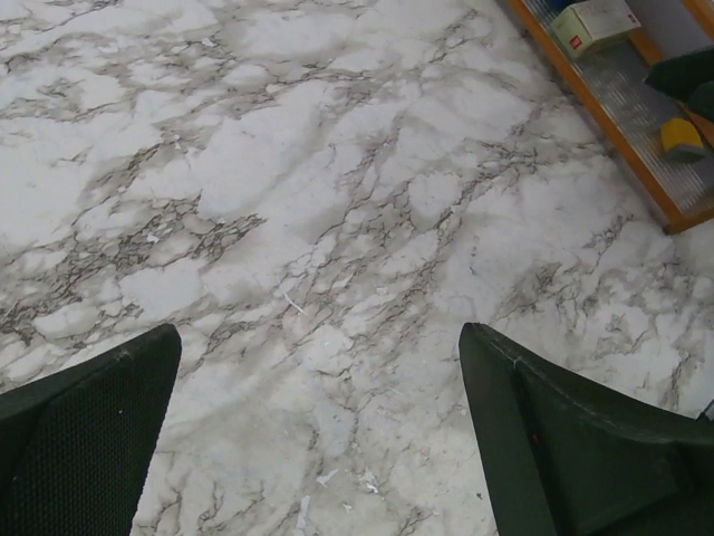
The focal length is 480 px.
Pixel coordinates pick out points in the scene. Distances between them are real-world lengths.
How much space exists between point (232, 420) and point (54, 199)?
21.1 cm

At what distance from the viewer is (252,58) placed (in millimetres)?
460

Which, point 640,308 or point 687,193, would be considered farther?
point 687,193

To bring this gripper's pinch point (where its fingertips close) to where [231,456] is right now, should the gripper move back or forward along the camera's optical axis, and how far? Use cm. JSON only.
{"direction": "forward", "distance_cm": 18.8}

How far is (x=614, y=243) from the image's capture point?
547 mm

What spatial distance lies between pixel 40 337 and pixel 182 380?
0.098 metres

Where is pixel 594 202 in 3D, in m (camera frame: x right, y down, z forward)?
(0.270, -0.074, 0.558)

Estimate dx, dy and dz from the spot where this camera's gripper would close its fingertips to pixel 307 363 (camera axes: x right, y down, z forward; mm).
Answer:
(-27, 55, 229)

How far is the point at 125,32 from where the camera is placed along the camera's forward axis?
0.421 metres

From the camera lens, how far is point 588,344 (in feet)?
1.589

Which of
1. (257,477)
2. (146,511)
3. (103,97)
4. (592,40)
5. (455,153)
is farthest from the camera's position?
(592,40)

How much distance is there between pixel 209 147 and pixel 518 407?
372 millimetres

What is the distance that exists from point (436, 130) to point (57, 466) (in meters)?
0.484

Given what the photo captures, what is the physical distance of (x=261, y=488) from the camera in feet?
1.102

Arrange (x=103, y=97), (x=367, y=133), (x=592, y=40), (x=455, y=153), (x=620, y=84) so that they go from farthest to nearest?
(x=620, y=84) > (x=592, y=40) > (x=455, y=153) > (x=367, y=133) > (x=103, y=97)

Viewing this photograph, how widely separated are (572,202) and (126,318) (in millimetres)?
468

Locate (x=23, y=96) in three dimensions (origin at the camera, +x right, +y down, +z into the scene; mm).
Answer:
(-262, -135, 370)

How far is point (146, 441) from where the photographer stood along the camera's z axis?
0.120m

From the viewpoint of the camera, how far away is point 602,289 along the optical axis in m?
0.517

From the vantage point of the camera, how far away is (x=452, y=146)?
510 mm

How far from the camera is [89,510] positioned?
92 mm

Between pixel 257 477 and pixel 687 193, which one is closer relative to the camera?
pixel 257 477

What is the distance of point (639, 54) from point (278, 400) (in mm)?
675

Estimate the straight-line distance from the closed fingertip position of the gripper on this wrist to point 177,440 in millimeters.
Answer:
233

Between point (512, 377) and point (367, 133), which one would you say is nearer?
point (512, 377)

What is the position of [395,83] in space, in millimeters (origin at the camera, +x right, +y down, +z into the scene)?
(40, -195, 513)

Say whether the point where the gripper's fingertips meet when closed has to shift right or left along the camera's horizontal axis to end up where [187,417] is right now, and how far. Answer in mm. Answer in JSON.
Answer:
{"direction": "left", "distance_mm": 107}
